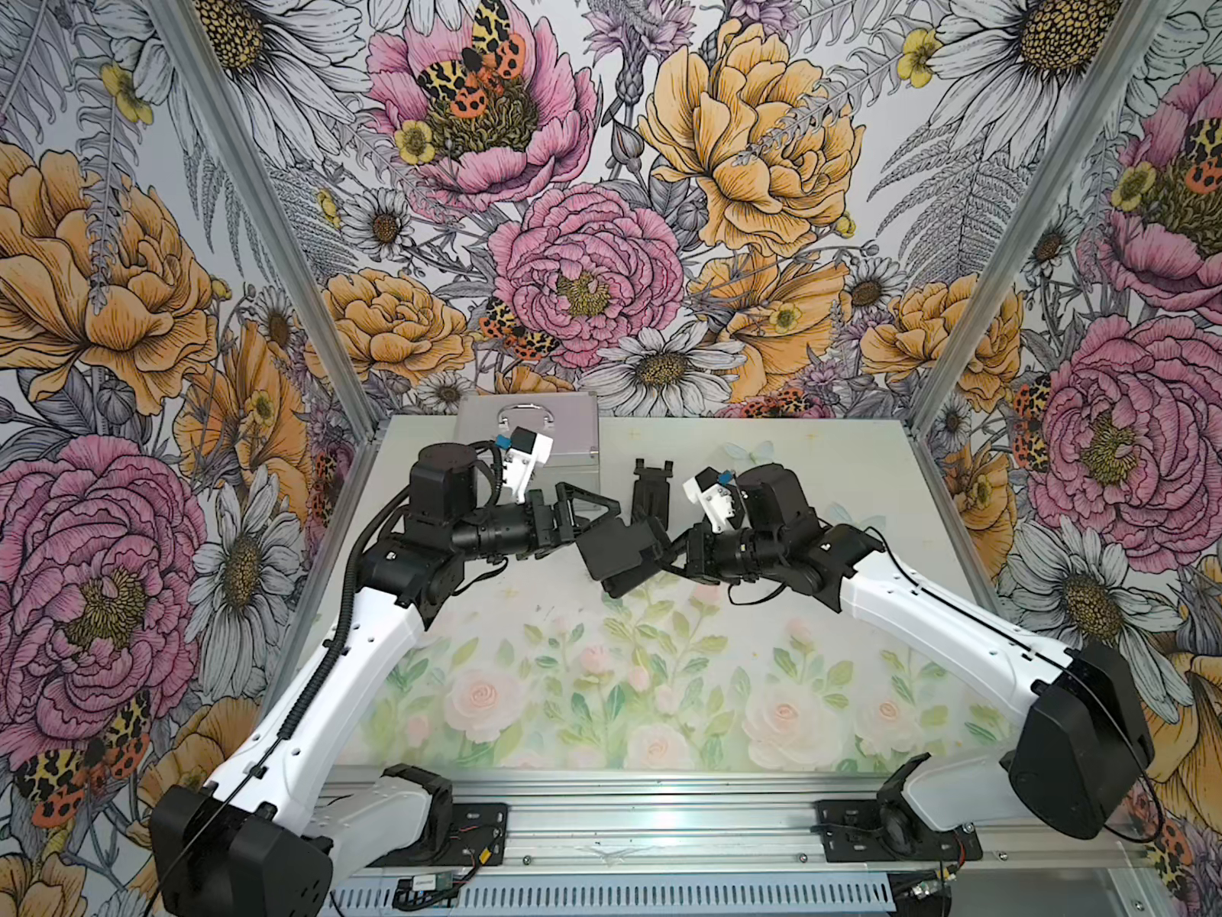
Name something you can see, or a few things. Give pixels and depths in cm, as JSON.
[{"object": "black folded phone stand front", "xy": [651, 494], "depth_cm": 102.9}, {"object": "small green circuit board", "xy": [438, 885], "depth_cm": 71.5}, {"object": "aluminium front rail", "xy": [366, 814], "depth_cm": 55.0}]
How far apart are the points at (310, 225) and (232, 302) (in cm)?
19.2
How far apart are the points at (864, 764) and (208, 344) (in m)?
1.082
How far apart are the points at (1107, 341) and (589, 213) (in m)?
0.768
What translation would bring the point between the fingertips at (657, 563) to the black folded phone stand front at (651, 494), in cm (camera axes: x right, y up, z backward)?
0.5, 8.5, -24.2
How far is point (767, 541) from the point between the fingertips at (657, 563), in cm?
17.4
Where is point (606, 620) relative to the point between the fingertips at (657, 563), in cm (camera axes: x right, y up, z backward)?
-7.4, -11.8, -16.6
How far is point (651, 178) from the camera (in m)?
0.896
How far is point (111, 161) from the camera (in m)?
0.643
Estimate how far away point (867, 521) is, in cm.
107.9
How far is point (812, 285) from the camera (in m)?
1.029
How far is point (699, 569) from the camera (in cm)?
68.6
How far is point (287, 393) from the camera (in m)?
0.986
